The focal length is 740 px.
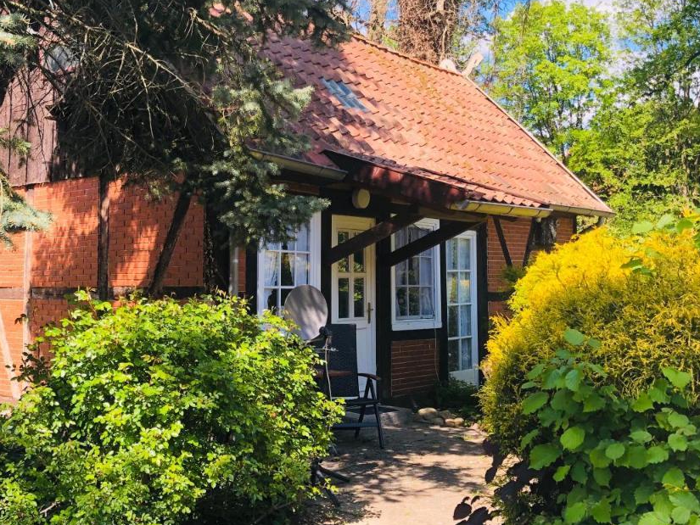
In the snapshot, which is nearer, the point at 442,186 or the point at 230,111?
the point at 230,111

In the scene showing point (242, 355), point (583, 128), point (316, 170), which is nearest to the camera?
point (242, 355)

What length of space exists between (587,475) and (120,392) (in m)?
2.36

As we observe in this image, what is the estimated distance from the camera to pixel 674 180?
2266 centimetres

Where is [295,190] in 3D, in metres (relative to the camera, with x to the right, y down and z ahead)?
(-0.57, -0.75, 7.74)

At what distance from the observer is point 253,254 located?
725 cm

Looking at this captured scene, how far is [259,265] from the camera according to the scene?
290 inches

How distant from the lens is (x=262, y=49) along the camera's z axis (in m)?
6.17

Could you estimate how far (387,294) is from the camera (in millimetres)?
9334

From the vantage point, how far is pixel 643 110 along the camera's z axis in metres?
24.1

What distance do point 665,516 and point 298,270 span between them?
5.96m

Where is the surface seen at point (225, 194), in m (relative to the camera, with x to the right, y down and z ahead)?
(-0.96, -0.52, 5.63)

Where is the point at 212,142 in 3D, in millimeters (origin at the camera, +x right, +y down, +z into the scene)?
(-1105, -966, 5895)

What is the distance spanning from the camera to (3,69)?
5.19m

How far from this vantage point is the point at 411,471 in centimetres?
645

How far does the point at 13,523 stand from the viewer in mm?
3516

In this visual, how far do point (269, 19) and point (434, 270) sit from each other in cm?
551

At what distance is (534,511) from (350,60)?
9.33m

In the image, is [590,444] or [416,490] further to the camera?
[416,490]

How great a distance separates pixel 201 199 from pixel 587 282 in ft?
12.2

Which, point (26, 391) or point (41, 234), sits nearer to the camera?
point (26, 391)

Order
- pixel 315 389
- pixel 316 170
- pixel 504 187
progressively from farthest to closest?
pixel 504 187, pixel 316 170, pixel 315 389

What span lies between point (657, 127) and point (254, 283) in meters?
18.6
